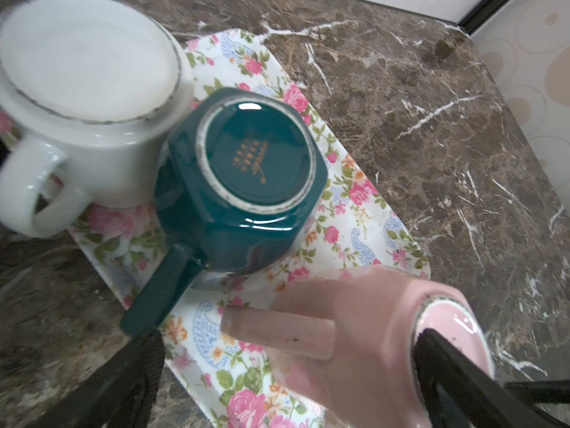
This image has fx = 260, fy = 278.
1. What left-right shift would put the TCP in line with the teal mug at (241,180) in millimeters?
left by 15 millimetres
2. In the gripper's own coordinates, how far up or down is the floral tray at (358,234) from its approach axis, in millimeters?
down by 51 millimetres
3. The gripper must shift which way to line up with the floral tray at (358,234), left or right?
right
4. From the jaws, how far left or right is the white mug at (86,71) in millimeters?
left by 87 millimetres
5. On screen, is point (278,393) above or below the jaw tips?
below
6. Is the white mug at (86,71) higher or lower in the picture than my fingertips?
higher
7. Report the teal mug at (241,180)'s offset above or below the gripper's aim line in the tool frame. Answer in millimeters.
up by 52 millimetres
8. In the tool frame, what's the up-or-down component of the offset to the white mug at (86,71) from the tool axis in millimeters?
up by 84 millimetres
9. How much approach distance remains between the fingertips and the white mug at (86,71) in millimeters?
64 millimetres
